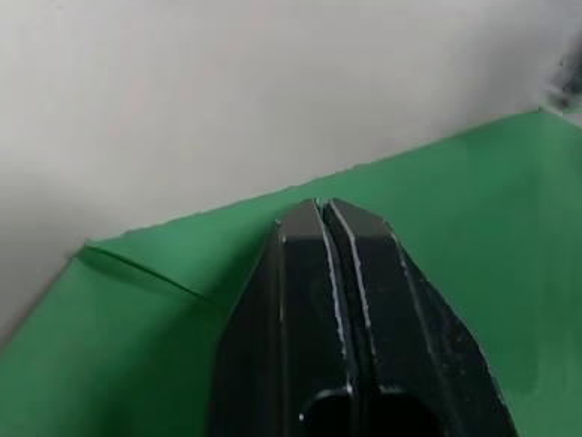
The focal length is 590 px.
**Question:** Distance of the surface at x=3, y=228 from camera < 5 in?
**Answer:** Yes.

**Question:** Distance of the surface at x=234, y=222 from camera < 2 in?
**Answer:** No.

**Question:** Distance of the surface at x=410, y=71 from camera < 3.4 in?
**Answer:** No.

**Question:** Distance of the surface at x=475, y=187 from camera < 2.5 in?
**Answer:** No.

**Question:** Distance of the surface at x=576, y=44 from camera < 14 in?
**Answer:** Yes.

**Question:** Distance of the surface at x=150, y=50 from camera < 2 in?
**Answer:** No.

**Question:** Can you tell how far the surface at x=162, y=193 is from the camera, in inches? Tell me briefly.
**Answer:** 4.0 in, roughly.

